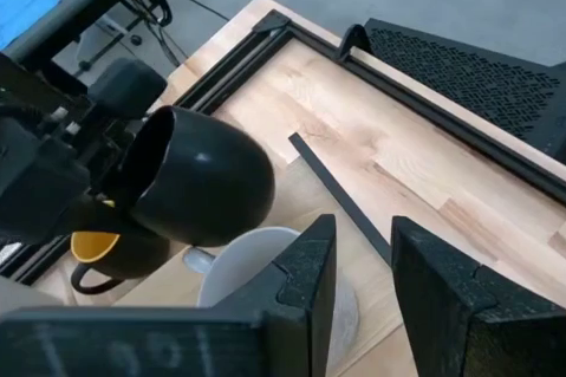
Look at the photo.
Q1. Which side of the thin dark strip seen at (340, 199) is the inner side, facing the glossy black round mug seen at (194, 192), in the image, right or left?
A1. left

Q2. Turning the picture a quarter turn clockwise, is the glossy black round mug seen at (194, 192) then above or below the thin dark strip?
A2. above

